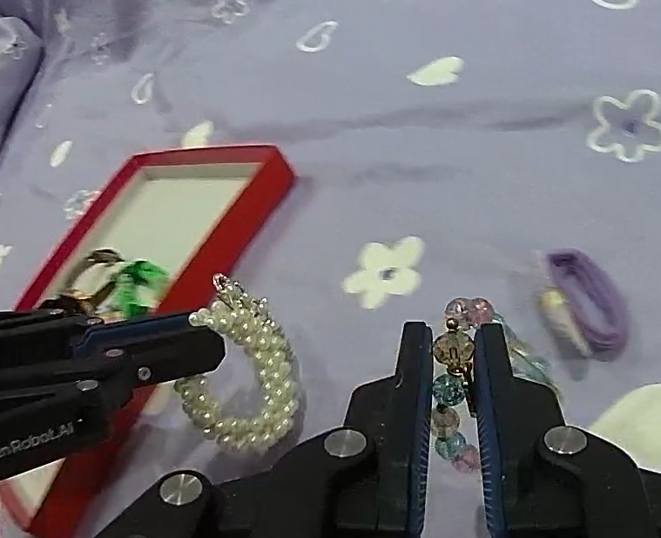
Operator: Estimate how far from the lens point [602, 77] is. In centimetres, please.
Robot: Around 26.5 centimetres.
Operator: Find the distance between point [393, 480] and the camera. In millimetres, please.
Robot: Looks like 75 millimetres.
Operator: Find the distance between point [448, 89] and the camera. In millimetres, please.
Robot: The depth is 320 millimetres.
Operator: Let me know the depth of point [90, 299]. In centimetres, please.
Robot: Roughly 37.5 centimetres from the viewpoint.
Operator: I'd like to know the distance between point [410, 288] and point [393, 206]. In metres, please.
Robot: Roughly 0.058 metres in a straight line.
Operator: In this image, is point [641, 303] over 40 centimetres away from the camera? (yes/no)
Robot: no
